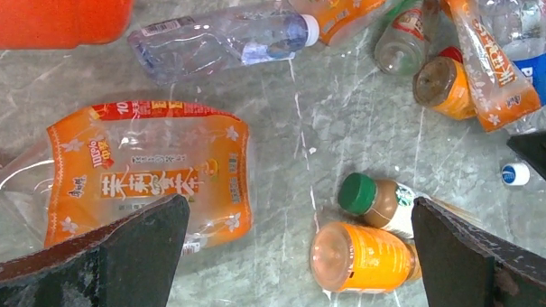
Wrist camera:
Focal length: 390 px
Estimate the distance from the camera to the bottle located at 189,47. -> 0.33 m
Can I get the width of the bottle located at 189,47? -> 0.05 m
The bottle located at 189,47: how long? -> 0.17 m
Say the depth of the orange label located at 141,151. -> 0.29 m
